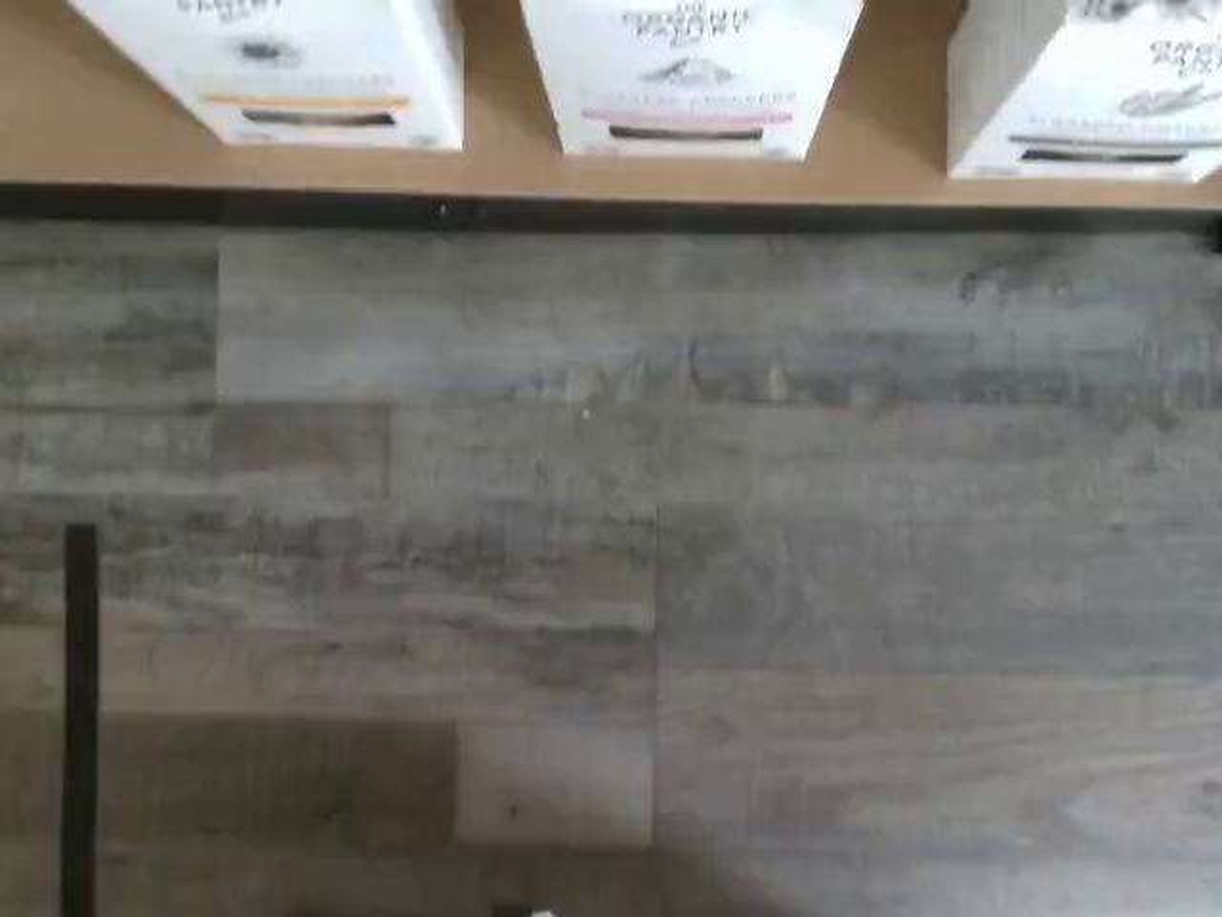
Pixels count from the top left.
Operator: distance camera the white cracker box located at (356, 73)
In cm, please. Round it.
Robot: It's roughly 48 centimeters from the lens.
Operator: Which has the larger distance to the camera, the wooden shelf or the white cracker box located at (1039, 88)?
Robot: The farther one is the wooden shelf.
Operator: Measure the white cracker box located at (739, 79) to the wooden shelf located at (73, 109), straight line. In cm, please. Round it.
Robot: The distance is about 34 centimeters.
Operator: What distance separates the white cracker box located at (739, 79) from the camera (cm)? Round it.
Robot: About 46 centimeters.
